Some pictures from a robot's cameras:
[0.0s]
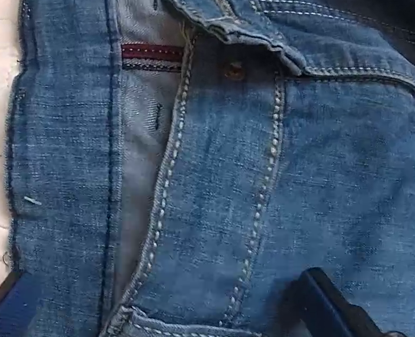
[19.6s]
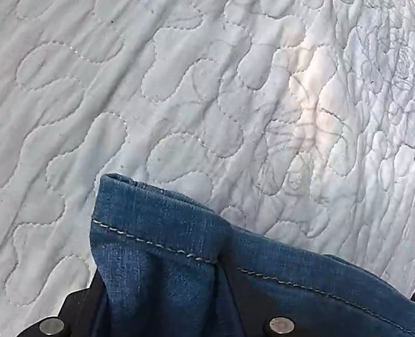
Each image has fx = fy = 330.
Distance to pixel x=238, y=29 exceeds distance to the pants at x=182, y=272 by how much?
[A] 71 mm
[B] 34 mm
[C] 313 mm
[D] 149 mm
A

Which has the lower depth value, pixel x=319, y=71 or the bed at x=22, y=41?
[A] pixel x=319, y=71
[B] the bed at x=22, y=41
B

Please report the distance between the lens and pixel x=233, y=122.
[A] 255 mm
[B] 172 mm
B

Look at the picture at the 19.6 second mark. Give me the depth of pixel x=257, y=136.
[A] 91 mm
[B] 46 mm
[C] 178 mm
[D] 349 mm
C

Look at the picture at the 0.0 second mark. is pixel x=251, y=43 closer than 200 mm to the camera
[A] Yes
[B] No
A

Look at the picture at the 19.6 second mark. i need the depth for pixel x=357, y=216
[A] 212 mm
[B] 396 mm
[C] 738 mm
A

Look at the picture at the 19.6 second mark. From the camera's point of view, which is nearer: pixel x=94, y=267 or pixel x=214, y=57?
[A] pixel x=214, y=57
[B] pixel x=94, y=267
B

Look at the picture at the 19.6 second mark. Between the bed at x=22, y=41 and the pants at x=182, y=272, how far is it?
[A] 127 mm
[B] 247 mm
A

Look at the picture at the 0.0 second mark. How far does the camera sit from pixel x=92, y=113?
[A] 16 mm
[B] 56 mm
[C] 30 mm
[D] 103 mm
D

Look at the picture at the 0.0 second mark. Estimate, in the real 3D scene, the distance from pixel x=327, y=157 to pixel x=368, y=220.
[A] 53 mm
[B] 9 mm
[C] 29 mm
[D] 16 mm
C

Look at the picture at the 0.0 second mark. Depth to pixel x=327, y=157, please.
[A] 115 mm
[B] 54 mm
A

